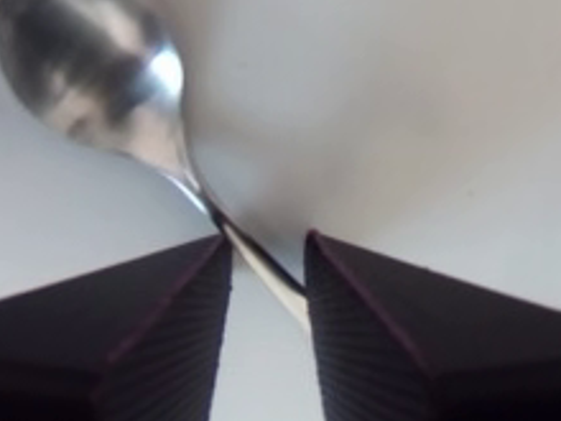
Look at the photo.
> Say which is more distant from the camera: point (x=541, y=299) or point (x=376, y=169).
Point (x=541, y=299).
> Estimate how far from the lens point (x=442, y=105) is. In inches, please.
4.4 inches.
> Is it more than 2 inches from the camera to point (x=360, y=11)? True or false?
True.
> please estimate depth for point (x=67, y=100)
In inches, please.
3.6 inches.
> What's the z-distance of point (x=424, y=353) from the camera? In inches, please.
2.0 inches.
> What's the spatial distance between point (x=376, y=169) and point (x=42, y=103)? In inches, please.
2.6 inches.
> What's the length of the vector from point (x=360, y=11) to point (x=67, y=100)? In inches, please.
2.2 inches.
